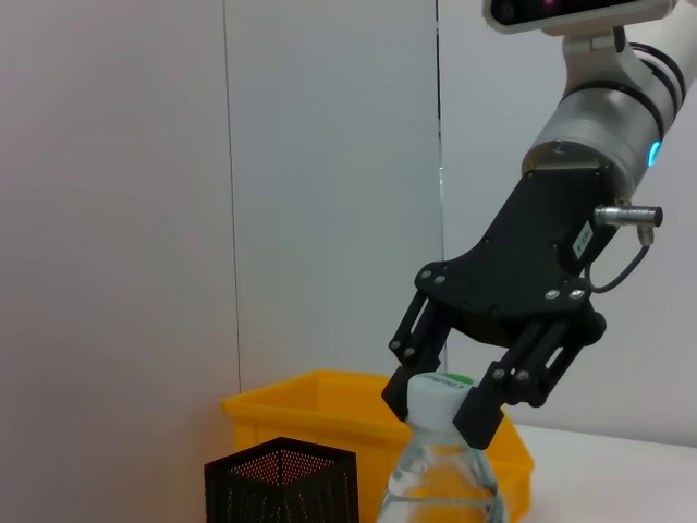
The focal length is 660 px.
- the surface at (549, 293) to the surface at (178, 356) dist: 0.36 metres
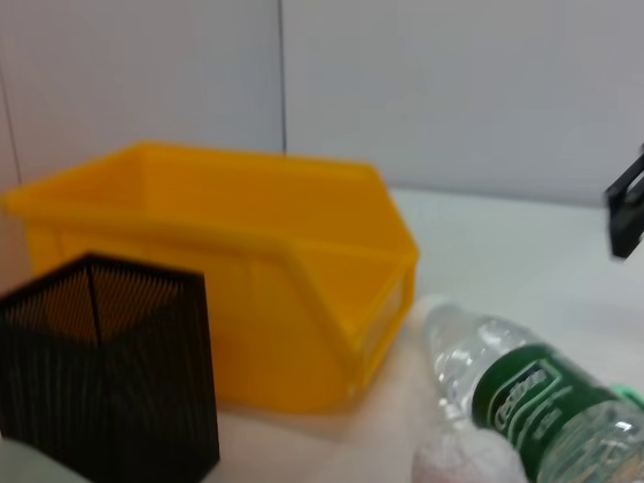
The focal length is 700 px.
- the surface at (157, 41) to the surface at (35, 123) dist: 0.16 metres
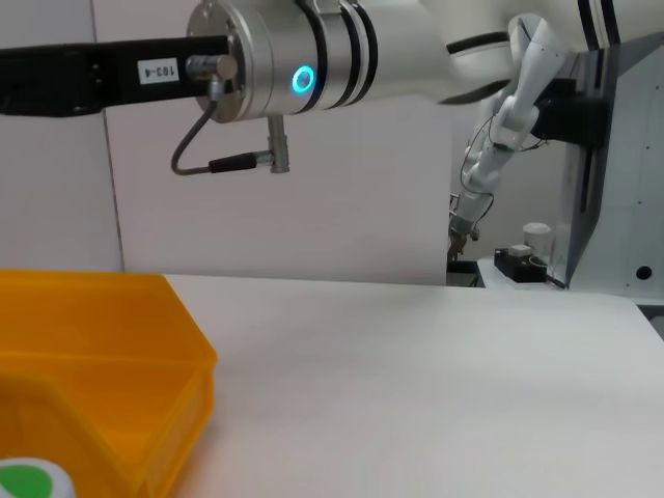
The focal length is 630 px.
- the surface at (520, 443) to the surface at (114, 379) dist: 0.29 metres
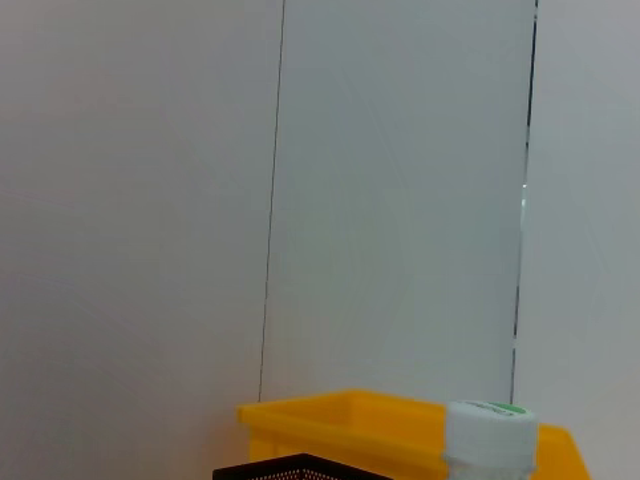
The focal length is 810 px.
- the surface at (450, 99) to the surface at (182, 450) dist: 0.45 metres
